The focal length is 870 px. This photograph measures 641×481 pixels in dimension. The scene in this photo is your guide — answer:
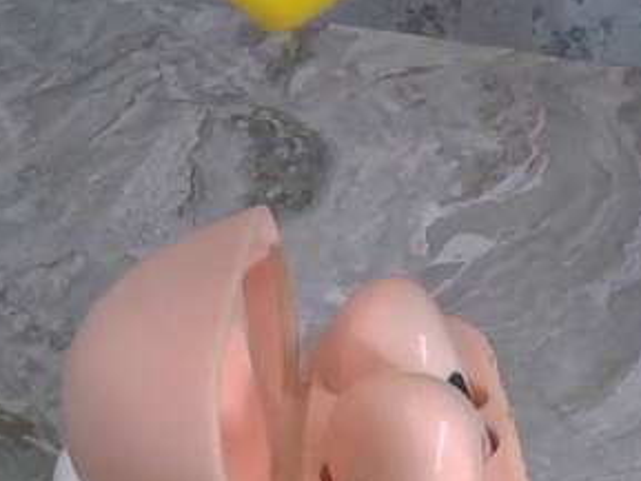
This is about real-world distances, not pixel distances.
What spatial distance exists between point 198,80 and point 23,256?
0.185 m

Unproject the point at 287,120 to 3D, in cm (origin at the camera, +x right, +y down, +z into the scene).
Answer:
(-1.9, -7.0, 52.2)

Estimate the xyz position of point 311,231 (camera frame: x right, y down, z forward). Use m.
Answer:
(-0.004, -0.004, 0.436)

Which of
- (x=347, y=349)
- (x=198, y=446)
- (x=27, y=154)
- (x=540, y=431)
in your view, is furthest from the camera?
(x=27, y=154)

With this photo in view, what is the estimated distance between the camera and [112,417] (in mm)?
64

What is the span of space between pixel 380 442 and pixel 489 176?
0.421 m

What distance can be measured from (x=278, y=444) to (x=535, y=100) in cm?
49.7

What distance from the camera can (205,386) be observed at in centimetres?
6.1

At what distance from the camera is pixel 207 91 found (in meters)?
0.549

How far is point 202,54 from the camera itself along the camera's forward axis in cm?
59.2

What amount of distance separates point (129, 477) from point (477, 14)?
65.7 cm

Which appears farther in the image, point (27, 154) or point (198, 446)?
point (27, 154)

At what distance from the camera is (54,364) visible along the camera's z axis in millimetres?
367

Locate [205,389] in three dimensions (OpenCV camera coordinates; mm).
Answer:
(-8, 10, 61)

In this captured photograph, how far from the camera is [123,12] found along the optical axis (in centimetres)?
64.3

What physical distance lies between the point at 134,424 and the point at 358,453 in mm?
17

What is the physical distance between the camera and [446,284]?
1.321ft

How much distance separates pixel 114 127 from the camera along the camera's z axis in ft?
1.699

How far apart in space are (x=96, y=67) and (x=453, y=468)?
1.802 ft

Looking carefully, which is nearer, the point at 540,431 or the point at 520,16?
the point at 540,431

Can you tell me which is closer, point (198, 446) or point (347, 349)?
point (198, 446)

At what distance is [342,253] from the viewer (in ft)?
1.385

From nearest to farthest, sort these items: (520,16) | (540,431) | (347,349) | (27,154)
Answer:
1. (347,349)
2. (540,431)
3. (27,154)
4. (520,16)
